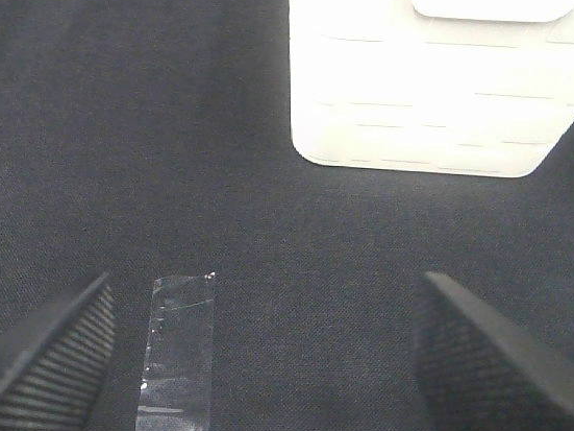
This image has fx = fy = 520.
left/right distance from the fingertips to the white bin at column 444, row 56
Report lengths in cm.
Right 11.7 cm.

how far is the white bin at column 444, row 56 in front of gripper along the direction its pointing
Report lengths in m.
About 0.226 m.

